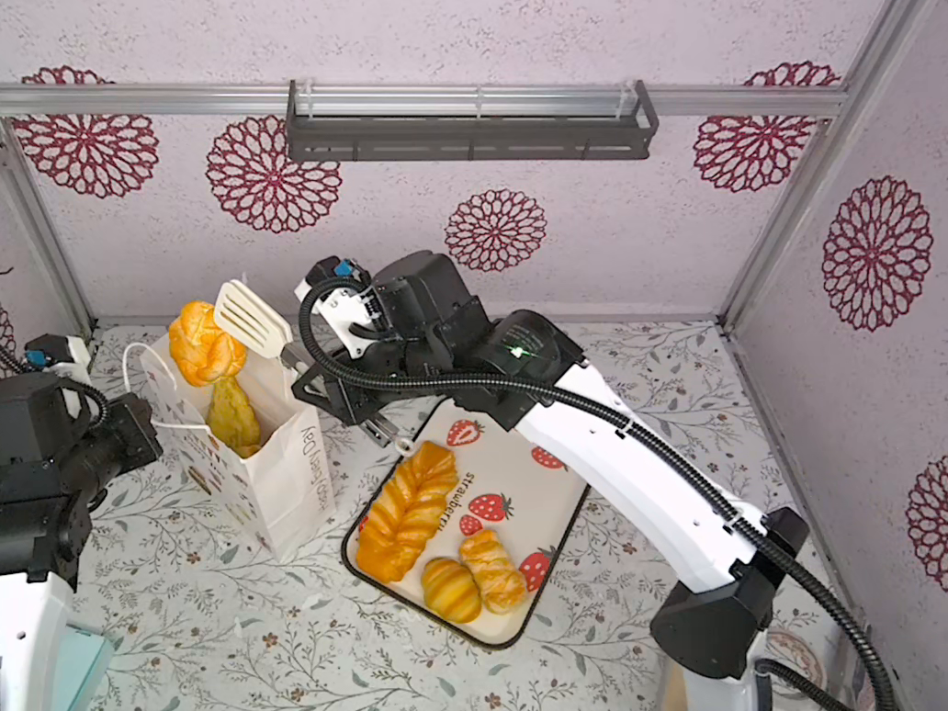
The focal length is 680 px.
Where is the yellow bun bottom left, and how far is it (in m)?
(451, 590), 0.874 m
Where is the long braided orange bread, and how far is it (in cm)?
(401, 522), 95.5 cm
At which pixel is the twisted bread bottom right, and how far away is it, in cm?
(502, 586), 88.2 cm
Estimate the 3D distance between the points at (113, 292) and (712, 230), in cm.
104.6
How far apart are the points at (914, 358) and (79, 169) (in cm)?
119.5
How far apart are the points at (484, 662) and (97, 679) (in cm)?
48.0
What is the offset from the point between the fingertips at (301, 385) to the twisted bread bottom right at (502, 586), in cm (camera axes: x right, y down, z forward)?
23.9, 26.0, 17.5
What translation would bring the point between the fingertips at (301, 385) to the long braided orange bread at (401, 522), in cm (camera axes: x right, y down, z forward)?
11.2, 19.1, 24.7
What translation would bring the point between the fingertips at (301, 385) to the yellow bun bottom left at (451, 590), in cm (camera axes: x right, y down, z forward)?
17.3, 26.2, 16.7
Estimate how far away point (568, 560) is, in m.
0.952
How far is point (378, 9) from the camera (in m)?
0.870
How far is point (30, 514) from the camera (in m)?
0.489
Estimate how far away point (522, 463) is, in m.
1.048
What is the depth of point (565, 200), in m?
1.104
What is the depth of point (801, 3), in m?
0.872
